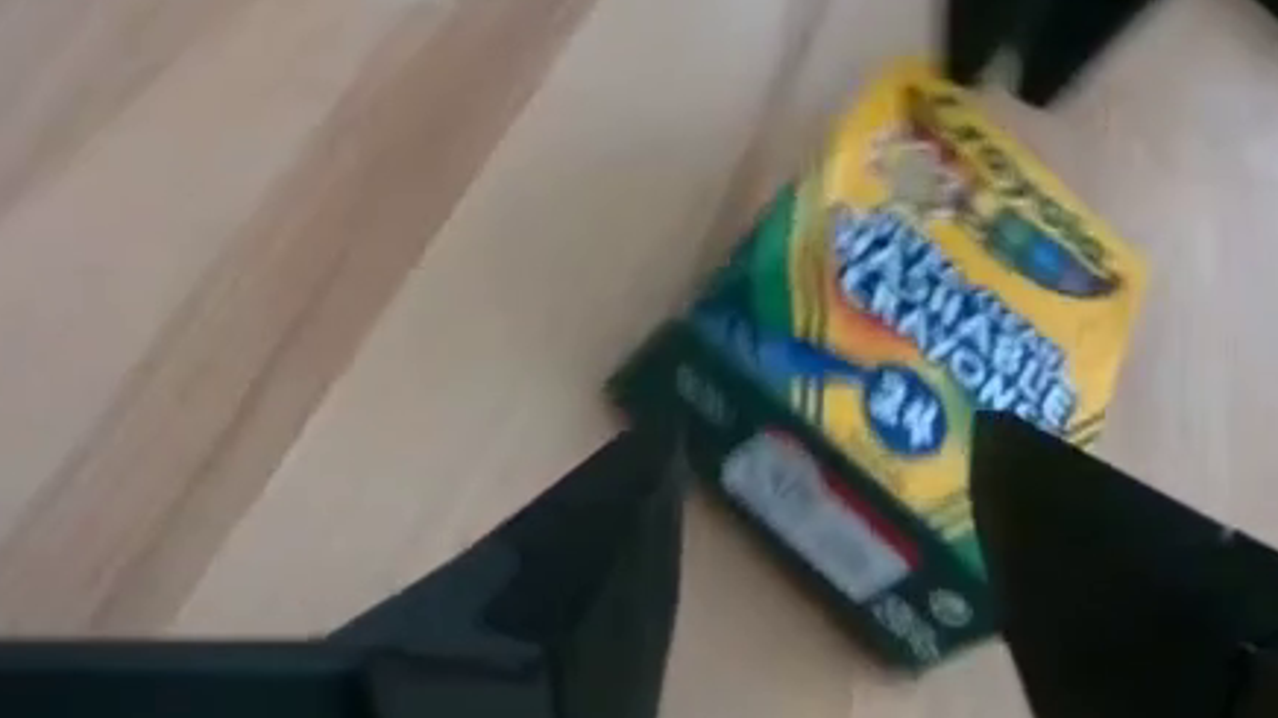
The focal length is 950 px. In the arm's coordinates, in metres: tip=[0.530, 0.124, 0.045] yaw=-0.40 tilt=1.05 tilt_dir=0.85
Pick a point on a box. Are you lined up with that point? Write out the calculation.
Box: at (921, 297)
Spot straight below the gripper: (646, 569)
Offset right in the picture ≈ 0.032 m
Offset up in the picture ≈ 0.042 m
Picture right, in the arm's axes = (cos(yaw), sin(yaw)) = (cos(-0.40), sin(-0.40)) = (0.921, -0.389)
Picture up, in the arm's axes = (-sin(yaw), cos(yaw)) = (0.389, 0.921)
Move = offset right × picture right + offset up × picture up = 0.032 × (0.921, -0.389) + 0.042 × (0.389, 0.921) = (0.046, 0.026) m
New position = tip + move = (0.530, 0.124) + (0.046, 0.026) = (0.576, 0.150) m
Distance to move = √(0.046² + 0.026²) = 0.053 m
Lined up (within 0.02 m)? 0.053 ≥ 0.02, so no
